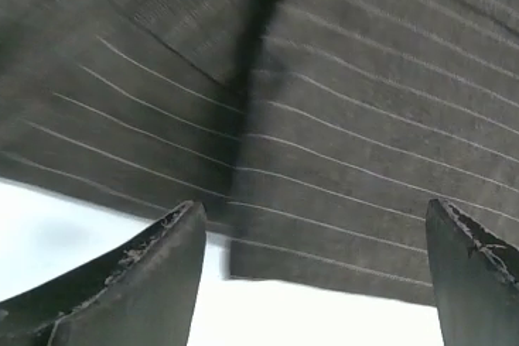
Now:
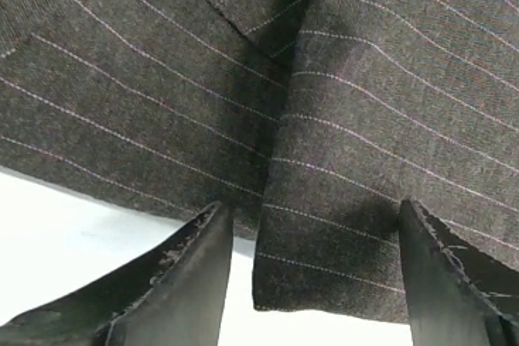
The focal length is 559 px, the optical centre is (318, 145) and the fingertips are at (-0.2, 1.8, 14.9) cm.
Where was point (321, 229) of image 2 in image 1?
[274, 218]
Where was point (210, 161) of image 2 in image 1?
[194, 175]
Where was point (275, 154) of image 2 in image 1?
[235, 165]
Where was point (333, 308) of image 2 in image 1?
[289, 279]
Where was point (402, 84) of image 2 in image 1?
[334, 104]
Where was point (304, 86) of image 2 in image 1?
[253, 112]
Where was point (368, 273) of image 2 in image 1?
[317, 251]
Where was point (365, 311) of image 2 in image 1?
[317, 281]
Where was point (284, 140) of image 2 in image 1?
[241, 153]
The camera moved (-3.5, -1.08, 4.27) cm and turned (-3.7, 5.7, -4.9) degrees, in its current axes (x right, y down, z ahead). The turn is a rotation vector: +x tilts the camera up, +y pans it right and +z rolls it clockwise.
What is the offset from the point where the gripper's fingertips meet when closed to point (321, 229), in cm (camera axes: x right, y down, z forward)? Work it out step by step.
Same point in image 1: (274, 218)
Lens distortion: small
Without the rotation = (274, 218) rotated by (3.7, -5.7, 4.9) degrees = (213, 176)
Disparity in x = 213 - 321 = -108 px
Pixels from centre = 213 - 318 = -105 px
Depth = (focal length * move right - pixels from centre * move ahead) / disparity = (559 * (-3.5) - (-105) * 4.27) / (-108) = (-1956.5 - (-448.35)) / (-108) = -1508.15 / (-108) = 14.0 cm
Right of the camera = (x - centre x) * depth / focal length = (321 - 318) * 14.0 / 559 = 0.1 cm
Down from the camera = (y - centre y) * depth / focal length = (229 - 145) * 14.0 / 559 = 2.1 cm
Offset = (right, down, depth) - fingertips = (0.1, 2.1, 14.0) - (-0.2, 1.8, 14.9) = (0.3, 0.3, -0.9) cm
Between the fingers? yes
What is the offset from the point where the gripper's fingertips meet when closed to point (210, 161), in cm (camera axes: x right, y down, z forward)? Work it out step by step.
Same point in image 1: (194, 175)
Lens distortion: small
Without the rotation = (194, 175) rotated by (3.7, -5.7, 4.9) degrees = (134, 126)
Disparity in x = 134 - 210 = -76 px
Pixels from centre = 134 - 318 = -184 px
Depth = (focal length * move right - pixels from centre * move ahead) / disparity = (559 * (-3.5) - (-184) * 4.27) / (-76) = (-1956.5 - (-785.68)) / (-76) = -1170.82 / (-76) = 15.4 cm
Right of the camera = (x - centre x) * depth / focal length = (210 - 318) * 15.4 / 559 = -3.0 cm
Down from the camera = (y - centre y) * depth / focal length = (161 - 145) * 15.4 / 559 = 0.4 cm
Offset = (right, down, depth) - fingertips = (-3.0, 0.4, 15.4) - (-0.2, 1.8, 14.9) = (-2.8, -1.4, 0.5) cm
Between the fingers? maybe
